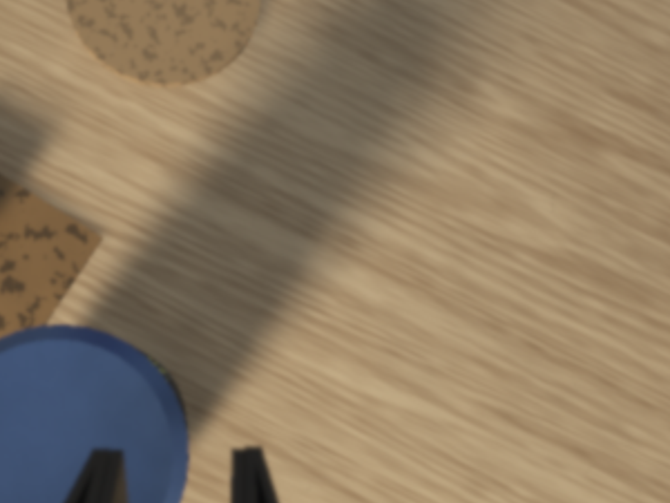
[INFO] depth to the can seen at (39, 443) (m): 0.174
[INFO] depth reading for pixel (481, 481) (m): 0.319
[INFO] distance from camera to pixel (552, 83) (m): 0.356
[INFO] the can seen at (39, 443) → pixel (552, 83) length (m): 0.278
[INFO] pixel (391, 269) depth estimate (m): 0.327
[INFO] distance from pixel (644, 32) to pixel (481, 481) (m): 0.222
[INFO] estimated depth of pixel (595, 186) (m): 0.352
